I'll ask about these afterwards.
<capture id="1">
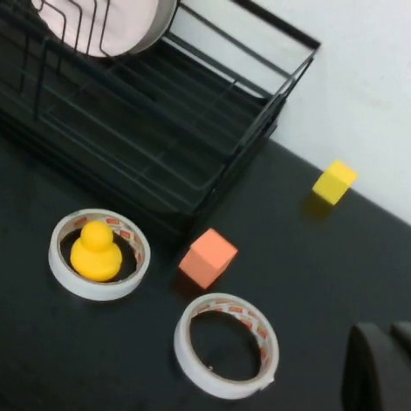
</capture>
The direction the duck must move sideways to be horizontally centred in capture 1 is right.
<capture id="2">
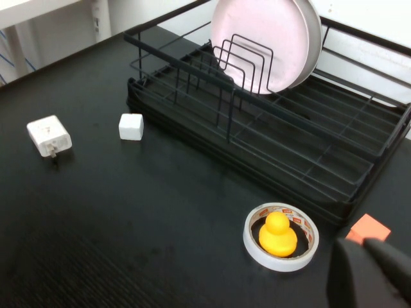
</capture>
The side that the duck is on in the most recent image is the right.
